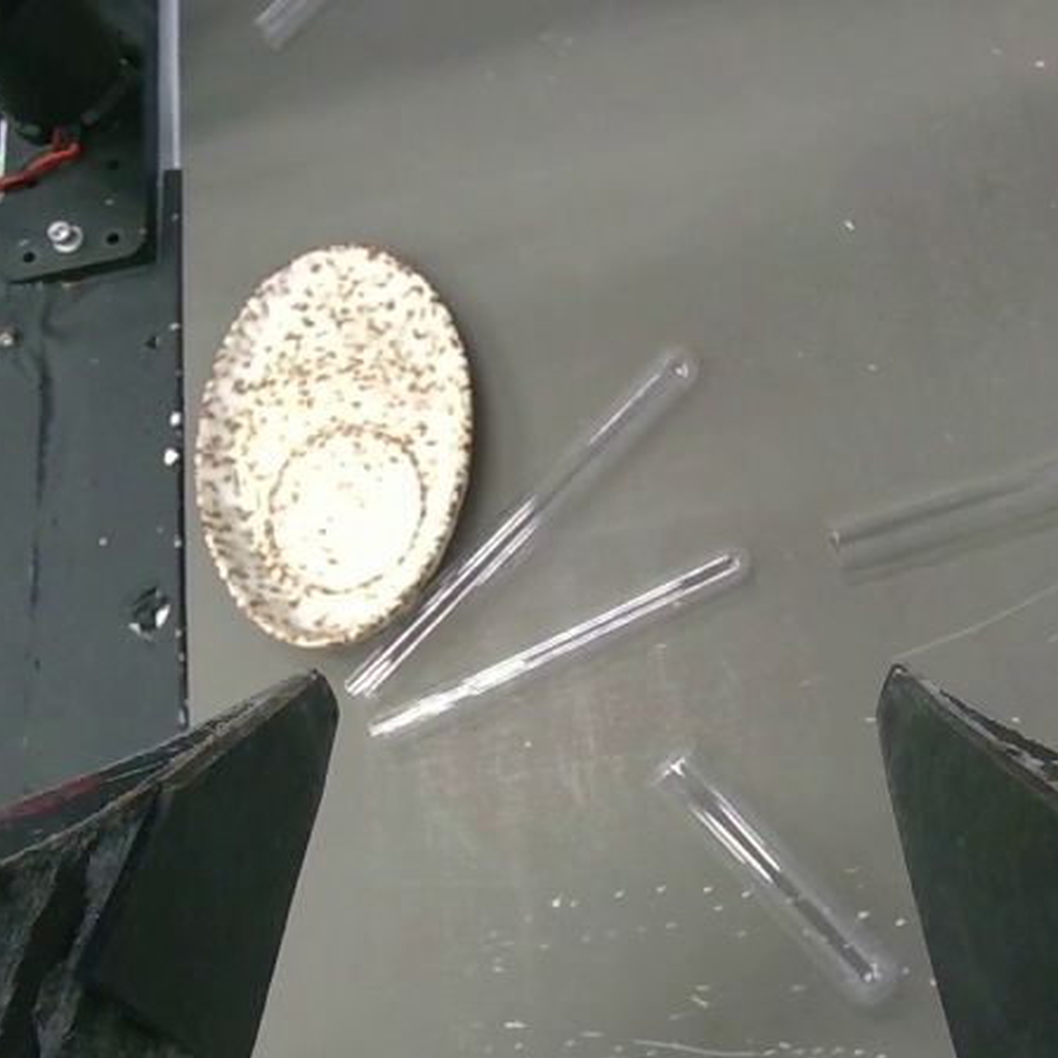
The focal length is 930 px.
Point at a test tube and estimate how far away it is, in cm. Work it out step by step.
Position in the image: (834, 938)
Endpoints: (669, 760), (888, 995)
Apparent span = √((888 − 669)² + (995 − 760)²) = 321 px
Actual span ≈ 10.3 cm
Distance from the camera = focal length × actual span / apparent span = 930 × 10.3 / 321 = 29.8 cm
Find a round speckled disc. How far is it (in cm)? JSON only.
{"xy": [336, 400], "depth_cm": 37.3}
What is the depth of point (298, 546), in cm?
35.8
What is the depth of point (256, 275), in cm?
39.9
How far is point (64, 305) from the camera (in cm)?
40.6
